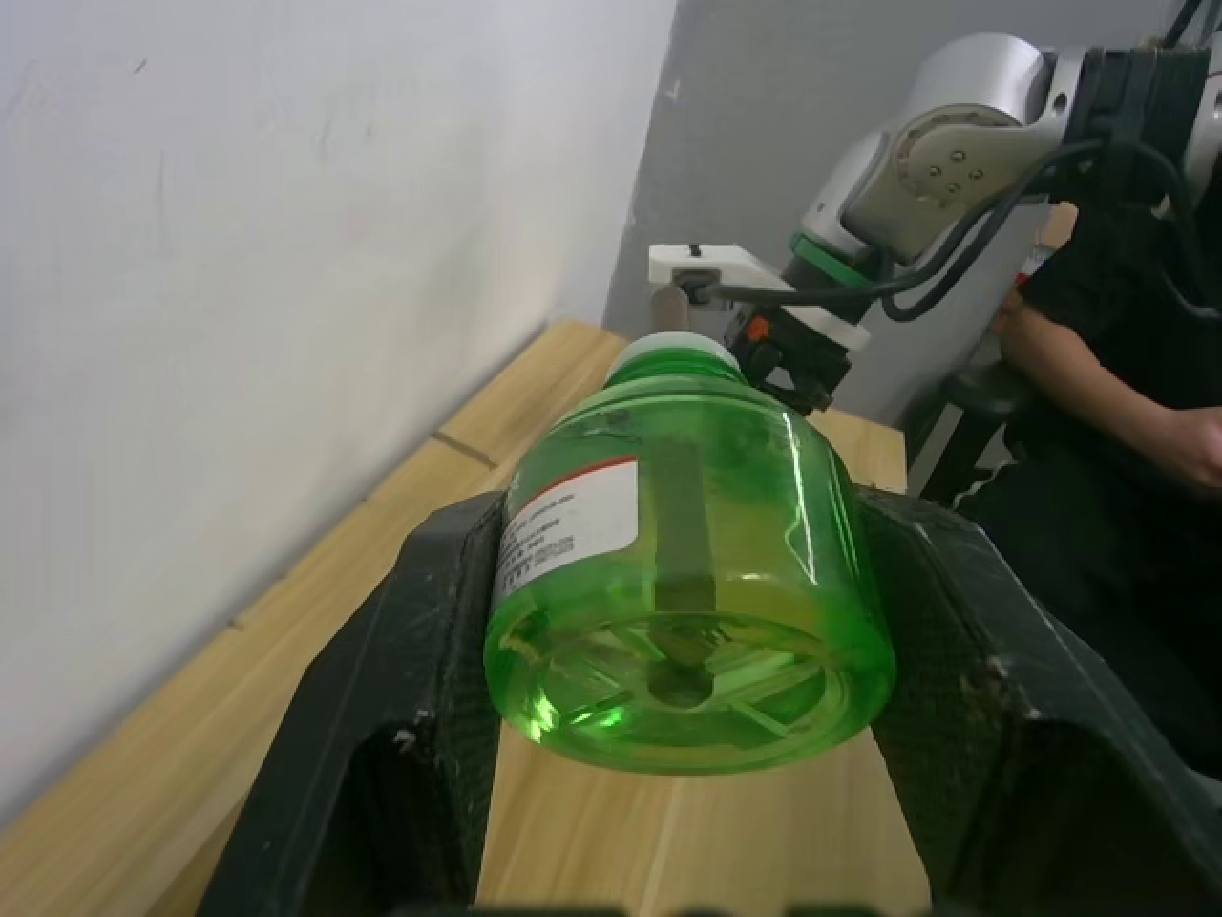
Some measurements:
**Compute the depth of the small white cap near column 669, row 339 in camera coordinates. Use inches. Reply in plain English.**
The small white cap near column 669, row 339 lies at roughly 4.5 inches from the camera.

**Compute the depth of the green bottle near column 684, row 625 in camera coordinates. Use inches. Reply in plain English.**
The green bottle near column 684, row 625 lies at roughly 2.6 inches from the camera.

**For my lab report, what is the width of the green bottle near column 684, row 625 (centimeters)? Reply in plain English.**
Side to side, the width of the green bottle near column 684, row 625 is about 3.8 centimeters.

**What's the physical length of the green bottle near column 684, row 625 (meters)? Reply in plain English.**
The estimated length of the green bottle near column 684, row 625 is 0.057 meters.

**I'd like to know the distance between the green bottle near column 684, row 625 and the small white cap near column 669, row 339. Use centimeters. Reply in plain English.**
The segment joining the green bottle near column 684, row 625 and the small white cap near column 669, row 339 has a length of 5.8 centimeters.

